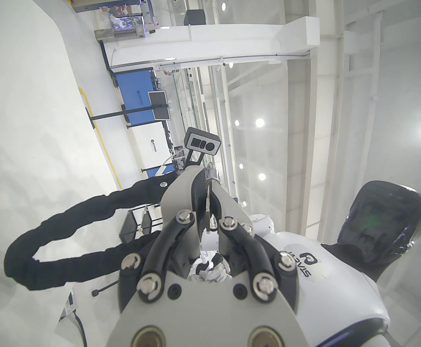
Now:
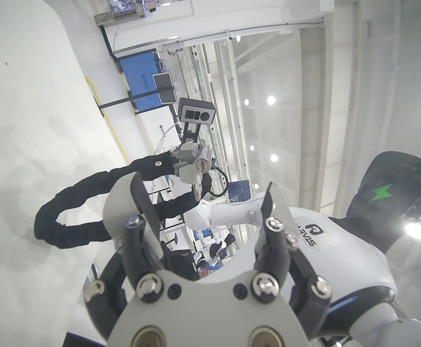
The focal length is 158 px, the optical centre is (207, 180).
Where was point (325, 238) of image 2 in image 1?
[320, 268]
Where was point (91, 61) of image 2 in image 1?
[87, 74]
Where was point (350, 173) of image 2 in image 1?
[334, 194]
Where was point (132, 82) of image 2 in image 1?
[126, 96]
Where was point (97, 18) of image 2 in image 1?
[97, 33]
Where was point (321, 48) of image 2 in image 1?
[307, 78]
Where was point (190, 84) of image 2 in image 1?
[184, 103]
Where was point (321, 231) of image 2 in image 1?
[315, 260]
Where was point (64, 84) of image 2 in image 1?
[57, 97]
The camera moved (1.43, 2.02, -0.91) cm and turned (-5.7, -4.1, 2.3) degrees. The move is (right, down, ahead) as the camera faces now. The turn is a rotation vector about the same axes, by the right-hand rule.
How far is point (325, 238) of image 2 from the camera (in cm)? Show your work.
Same point in image 1: (320, 268)
Lens distortion: too large to triangulate
Depth ≈ 32.1 cm
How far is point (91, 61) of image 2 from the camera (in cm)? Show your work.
Same point in image 1: (87, 74)
Lens distortion: too large to triangulate
Depth ≈ 248.8 cm
